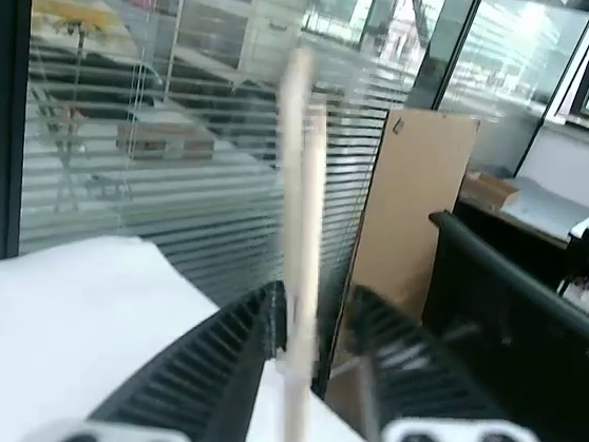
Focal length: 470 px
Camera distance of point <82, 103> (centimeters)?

That's 62.2 cm.

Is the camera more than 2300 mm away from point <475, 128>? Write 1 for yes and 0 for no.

0

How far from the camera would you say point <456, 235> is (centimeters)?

Depth: 56.3 cm.

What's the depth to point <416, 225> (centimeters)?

Estimated at 132.7 cm.

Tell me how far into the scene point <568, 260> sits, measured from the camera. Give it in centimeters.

Looks like 115.9 cm.

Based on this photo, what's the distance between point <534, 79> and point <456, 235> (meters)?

The distance is about 1.431 m.

